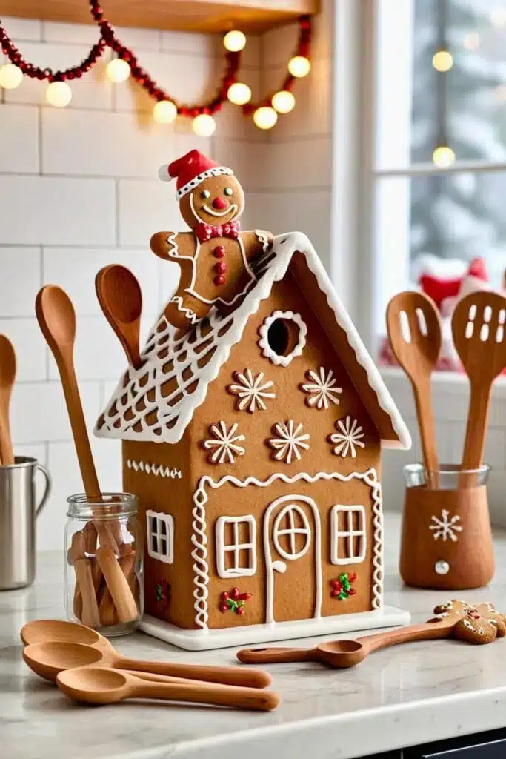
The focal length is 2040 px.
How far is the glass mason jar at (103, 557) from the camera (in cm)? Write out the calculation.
Edge pixels: (105, 493), (105, 636)
Real span across the view ≈ 13.7 cm
Span in the image = 636 - 493 = 143 px
Distance = focal length * real span / span in the image = 2040 * 13.7 / 143 = 195.4 cm
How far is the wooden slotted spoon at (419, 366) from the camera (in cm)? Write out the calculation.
Edge pixels: (428, 297), (428, 479)
Real span across the view ≈ 19.5 cm
Span in the image = 479 - 297 = 182 px
Distance = focal length * real span / span in the image = 2040 * 19.5 / 182 = 218.6 cm
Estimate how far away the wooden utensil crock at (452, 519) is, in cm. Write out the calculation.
Edge pixels: (447, 466), (447, 590)
Real span across the view ≈ 13.1 cm
Span in the image = 590 - 466 = 124 px
Distance = focal length * real span / span in the image = 2040 * 13.1 / 124 = 215.5 cm
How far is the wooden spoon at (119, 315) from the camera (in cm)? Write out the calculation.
Edge pixels: (107, 265), (140, 365)
Real span across the view ≈ 10.5 cm
Span in the image = sqrt((140 - 107)^2 + (365 - 265)^2) = 105 px
Distance = focal length * real span / span in the image = 2040 * 10.5 / 105 = 204.0 cm
